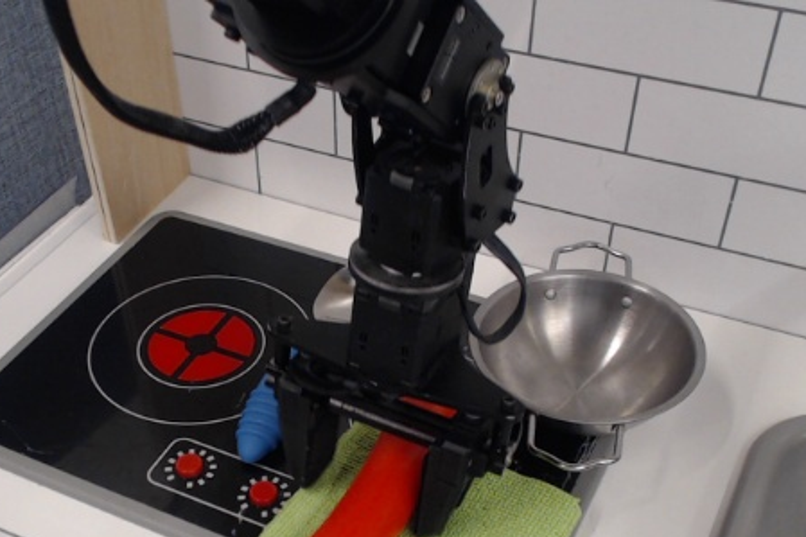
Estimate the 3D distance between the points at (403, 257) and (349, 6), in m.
0.12
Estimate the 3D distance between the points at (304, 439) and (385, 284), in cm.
8.7
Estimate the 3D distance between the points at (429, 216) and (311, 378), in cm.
9.3
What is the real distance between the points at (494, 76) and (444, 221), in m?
0.05
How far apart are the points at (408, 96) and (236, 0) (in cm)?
5.6
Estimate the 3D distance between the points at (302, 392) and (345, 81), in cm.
14.3
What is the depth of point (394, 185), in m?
0.34
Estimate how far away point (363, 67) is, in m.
0.26
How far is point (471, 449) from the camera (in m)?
0.39
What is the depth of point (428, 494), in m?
0.41
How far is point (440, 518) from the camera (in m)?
0.41
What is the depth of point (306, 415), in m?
0.41
